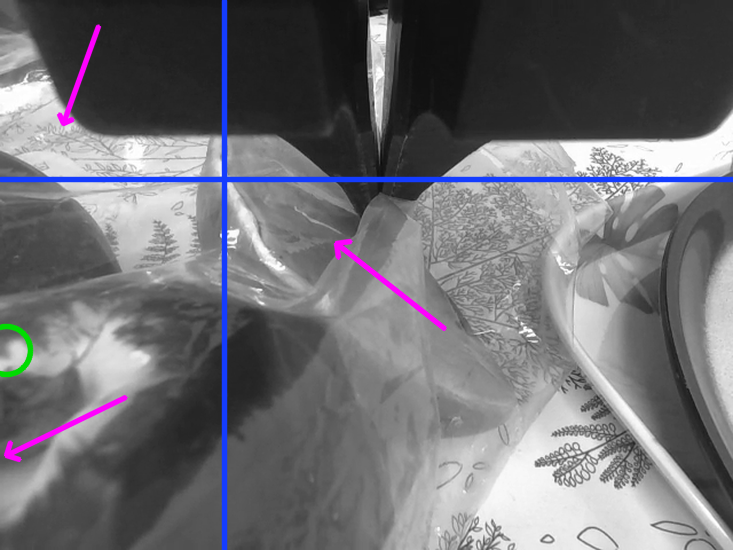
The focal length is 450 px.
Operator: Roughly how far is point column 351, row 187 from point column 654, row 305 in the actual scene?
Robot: Approx. 10.9 cm.
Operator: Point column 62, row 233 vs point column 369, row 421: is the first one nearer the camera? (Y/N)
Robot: N.
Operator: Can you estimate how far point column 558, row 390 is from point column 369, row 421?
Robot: Approx. 5.6 cm.
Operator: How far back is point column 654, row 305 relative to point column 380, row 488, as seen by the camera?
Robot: Approx. 2.7 cm.
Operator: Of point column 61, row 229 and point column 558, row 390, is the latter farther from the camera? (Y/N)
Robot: N.
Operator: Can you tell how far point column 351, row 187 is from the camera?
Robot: Approx. 10.7 cm.
